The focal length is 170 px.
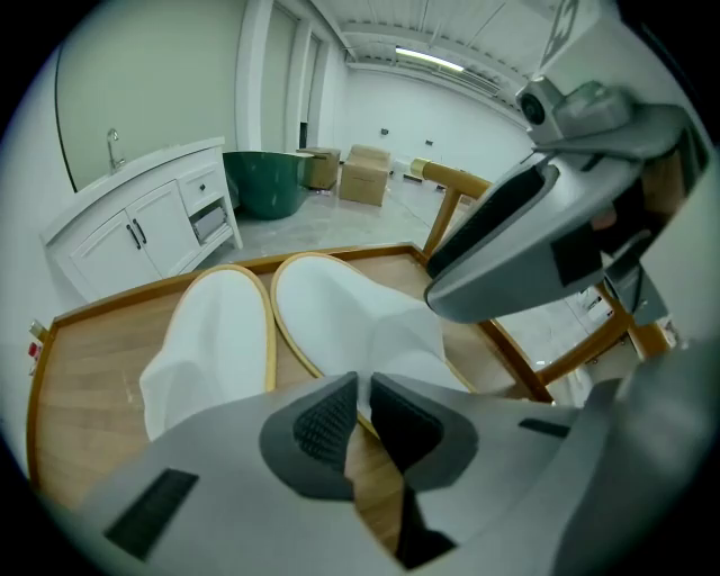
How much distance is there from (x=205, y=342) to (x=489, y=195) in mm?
229

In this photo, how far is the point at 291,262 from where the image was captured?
0.170 meters

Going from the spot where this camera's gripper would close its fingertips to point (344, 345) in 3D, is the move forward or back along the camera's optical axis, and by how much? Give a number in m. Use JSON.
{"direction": "forward", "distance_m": 0.024}

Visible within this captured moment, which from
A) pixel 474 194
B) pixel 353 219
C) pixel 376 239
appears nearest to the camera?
pixel 474 194

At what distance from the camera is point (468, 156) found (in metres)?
2.973

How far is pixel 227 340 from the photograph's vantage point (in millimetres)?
115

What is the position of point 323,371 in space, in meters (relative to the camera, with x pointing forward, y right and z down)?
(0.130, -0.029, 0.069)

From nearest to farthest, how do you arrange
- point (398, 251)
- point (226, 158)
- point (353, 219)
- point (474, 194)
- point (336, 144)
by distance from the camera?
point (474, 194) < point (398, 251) < point (226, 158) < point (353, 219) < point (336, 144)

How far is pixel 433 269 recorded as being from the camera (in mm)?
108

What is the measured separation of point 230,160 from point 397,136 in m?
3.785

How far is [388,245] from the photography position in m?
0.242

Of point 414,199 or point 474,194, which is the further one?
point 414,199

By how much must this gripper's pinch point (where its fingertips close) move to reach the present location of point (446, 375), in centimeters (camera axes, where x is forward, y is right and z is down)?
(1.4, 6.5, 1.9)

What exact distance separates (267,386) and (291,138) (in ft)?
9.907

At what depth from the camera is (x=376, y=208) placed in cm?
200.8

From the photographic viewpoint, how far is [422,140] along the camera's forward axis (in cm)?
297.9

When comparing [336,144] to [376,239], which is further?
[336,144]

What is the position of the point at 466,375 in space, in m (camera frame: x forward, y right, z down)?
(0.129, 0.097, 0.078)

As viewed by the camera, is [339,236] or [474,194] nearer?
[474,194]

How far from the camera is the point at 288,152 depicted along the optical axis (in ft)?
6.656

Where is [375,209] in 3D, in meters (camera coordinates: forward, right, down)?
(1.974, 0.199, -0.971)

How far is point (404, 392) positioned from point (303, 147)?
3719mm

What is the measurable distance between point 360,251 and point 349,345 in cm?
13.0

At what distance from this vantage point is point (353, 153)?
74.49 inches

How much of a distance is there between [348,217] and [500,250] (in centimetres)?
181.7

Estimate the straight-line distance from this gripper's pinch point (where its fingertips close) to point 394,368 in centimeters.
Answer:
2.7

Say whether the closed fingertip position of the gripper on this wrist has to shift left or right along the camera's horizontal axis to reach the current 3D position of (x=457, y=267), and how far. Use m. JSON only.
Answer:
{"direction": "right", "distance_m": 0.036}
